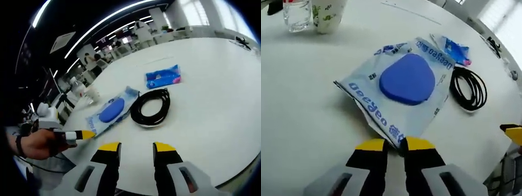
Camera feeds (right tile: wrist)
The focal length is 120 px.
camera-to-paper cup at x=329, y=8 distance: 125 mm
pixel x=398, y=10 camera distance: 342 mm
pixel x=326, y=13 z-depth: 132 mm
